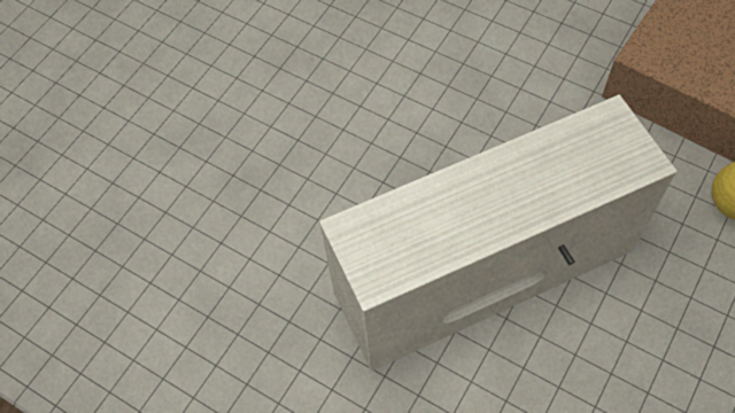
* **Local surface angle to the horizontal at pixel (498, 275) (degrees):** 90
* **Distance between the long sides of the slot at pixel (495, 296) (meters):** 0.020
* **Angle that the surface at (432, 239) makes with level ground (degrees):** 0
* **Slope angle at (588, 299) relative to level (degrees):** 0
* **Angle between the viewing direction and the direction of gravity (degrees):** 29
